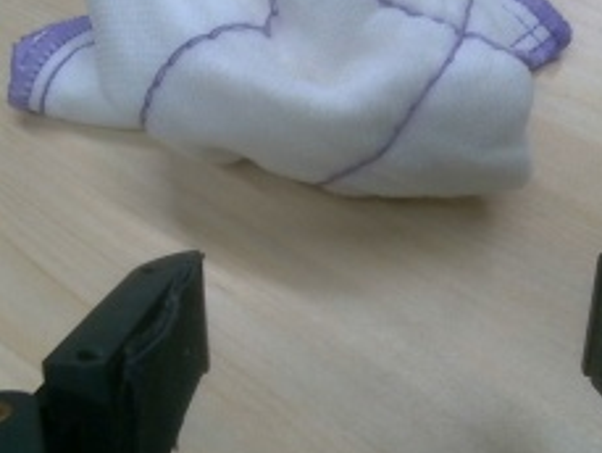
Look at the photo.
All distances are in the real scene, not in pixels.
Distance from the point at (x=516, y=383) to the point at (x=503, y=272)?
~1.1 inches
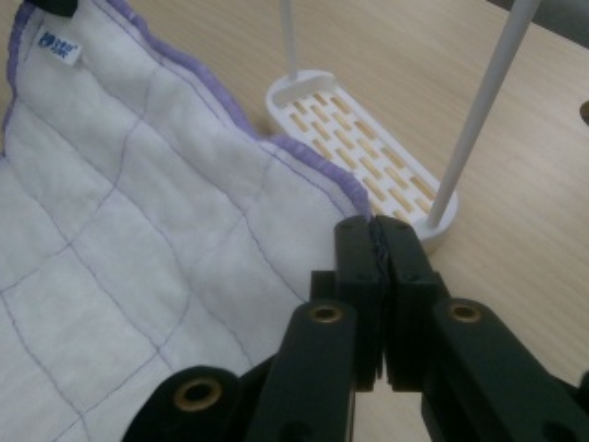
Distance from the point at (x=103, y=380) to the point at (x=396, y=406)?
~5.7 inches
